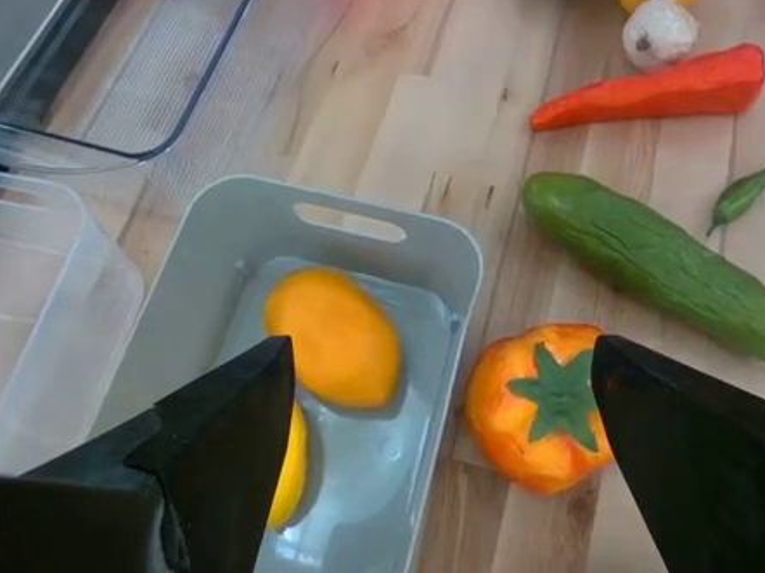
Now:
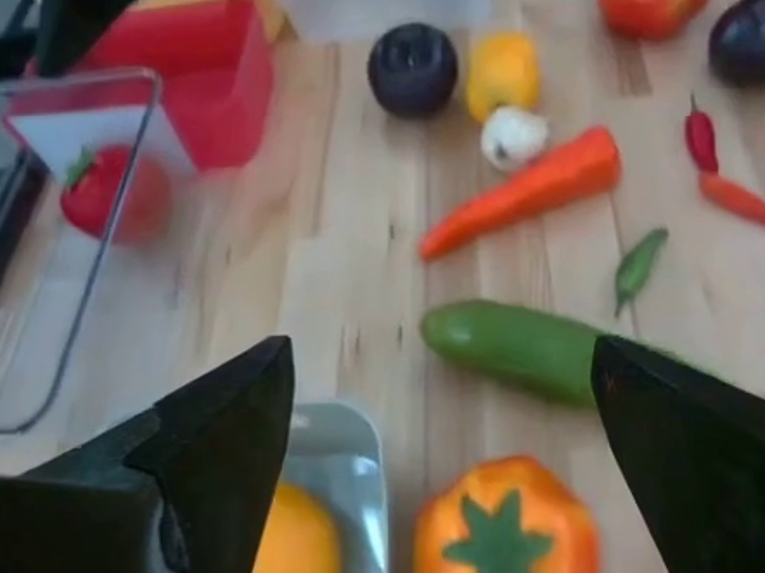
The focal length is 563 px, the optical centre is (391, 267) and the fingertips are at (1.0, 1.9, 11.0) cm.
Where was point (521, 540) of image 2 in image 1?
[583, 390]
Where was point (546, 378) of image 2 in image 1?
[632, 265]
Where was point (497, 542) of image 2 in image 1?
[561, 387]
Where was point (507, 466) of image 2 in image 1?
[582, 330]
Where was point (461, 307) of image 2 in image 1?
[566, 178]
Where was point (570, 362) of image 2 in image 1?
[661, 258]
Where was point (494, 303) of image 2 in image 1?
[599, 185]
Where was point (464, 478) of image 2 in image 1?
[540, 329]
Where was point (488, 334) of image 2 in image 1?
[589, 210]
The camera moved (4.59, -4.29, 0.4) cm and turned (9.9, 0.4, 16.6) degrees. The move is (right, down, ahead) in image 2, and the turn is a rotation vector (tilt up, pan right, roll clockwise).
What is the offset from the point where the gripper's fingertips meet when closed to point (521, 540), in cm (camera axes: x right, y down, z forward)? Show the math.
Same point in image 1: (583, 390)
Lens distortion: small
Without the rotation = (583, 390) rotated by (-9.9, -0.4, -16.6) degrees = (630, 431)
Parallax in x = 630 − 521 = 109 px
Pixels from centre = 630 − 391 = 239 px
Depth = (focal length × move right − pixels from centre × move ahead) / parallax = (563 × 4.59 − 239 × 0.4) / 109 = (2584.17 − 95.6) / 109 = 2488.57 / 109 = 22.8 cm
Right of the camera = (x − centre x) × depth / focal length = (521 − 391) × 22.8 / 563 = 5.3 cm
Down from the camera = (y − centre y) × depth / focal length = (540 − 267) × 22.8 / 563 = 11.1 cm
Offset = (right, down, depth) − fingertips = (5.3, 11.1, 22.8) − (1.0, 1.9, 11.0) = (4.3, 9.2, 11.8) cm
Between the fingers? no
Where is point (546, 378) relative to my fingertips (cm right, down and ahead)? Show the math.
Same point in image 1: (632, 265)
Lens distortion: small
Without the rotation = (632, 265) rotated by (-9.9, -0.4, -16.6) degrees = (632, 293)
Parallax in x = 632 − 546 = 86 px
Pixels from centre = 632 − 391 = 241 px
Depth = (focal length × move right − pixels from centre × move ahead) / parallax = (563 × 4.59 − 241 × 0.4) / 86 = (2584.17 − 96.4) / 86 = 2487.77 / 86 = 28.9 cm
Right of the camera = (x − centre x) × depth / focal length = (546 − 391) × 28.9 / 563 = 8.0 cm
Down from the camera = (y − centre y) × depth / focal length = (378 − 267) × 28.9 / 563 = 5.7 cm
Offset = (right, down, depth) − fingertips = (8.0, 5.7, 28.9) − (1.0, 1.9, 11.0) = (7.0, 3.8, 17.9) cm
Between the fingers? no
